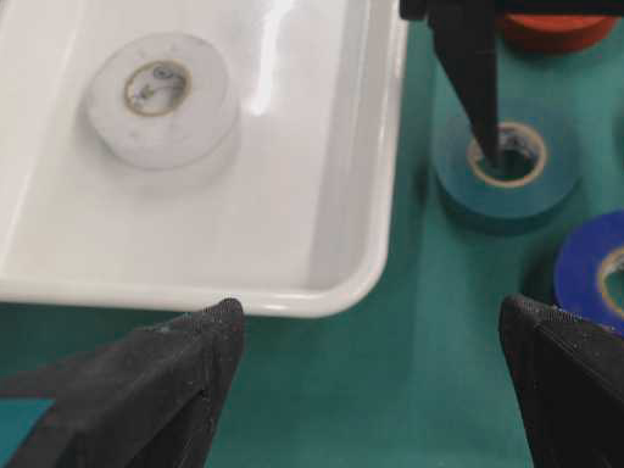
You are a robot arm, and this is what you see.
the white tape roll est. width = 0.073 meters
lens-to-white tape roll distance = 0.410 meters
